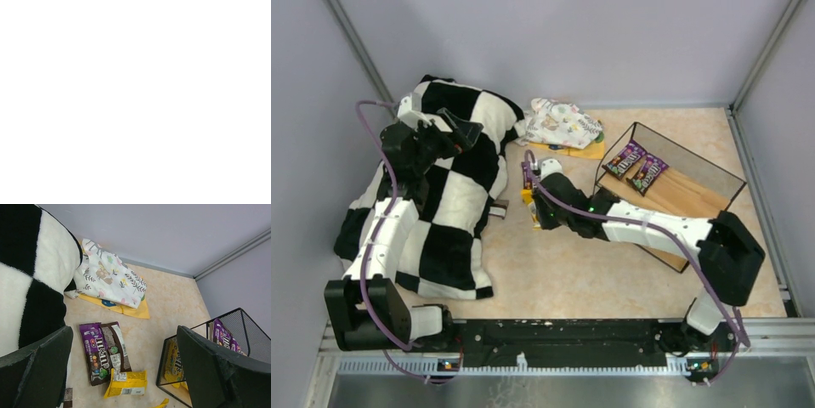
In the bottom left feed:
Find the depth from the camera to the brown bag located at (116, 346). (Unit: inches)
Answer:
It's roughly 17.9 in from the lens.
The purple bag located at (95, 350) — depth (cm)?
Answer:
41.6 cm, roughly.
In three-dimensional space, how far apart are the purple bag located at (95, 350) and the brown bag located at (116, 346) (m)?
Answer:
Roughly 0.058 m in a straight line.
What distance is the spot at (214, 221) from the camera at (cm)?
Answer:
It's roughly 65.1 cm from the lens.
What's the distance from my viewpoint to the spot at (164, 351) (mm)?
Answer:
Somewhere near 575 mm.
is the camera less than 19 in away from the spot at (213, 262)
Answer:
Nope.
